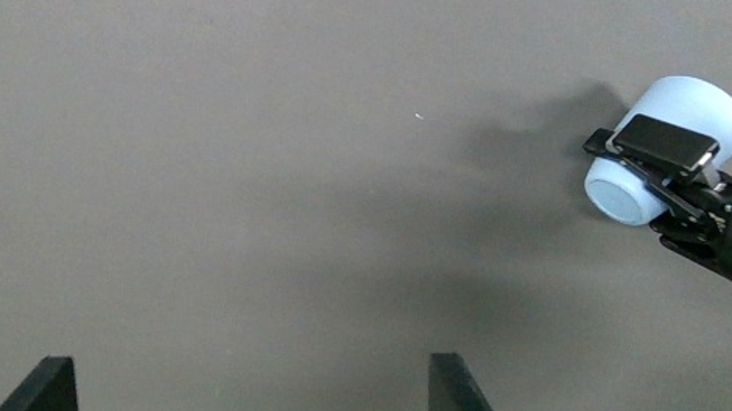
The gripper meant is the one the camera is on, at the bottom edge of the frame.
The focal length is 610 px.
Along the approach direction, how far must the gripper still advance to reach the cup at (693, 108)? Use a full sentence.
For the fingertips to be even with the cup at (693, 108), the arm must advance 28.1 centimeters.
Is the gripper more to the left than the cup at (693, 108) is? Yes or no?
yes
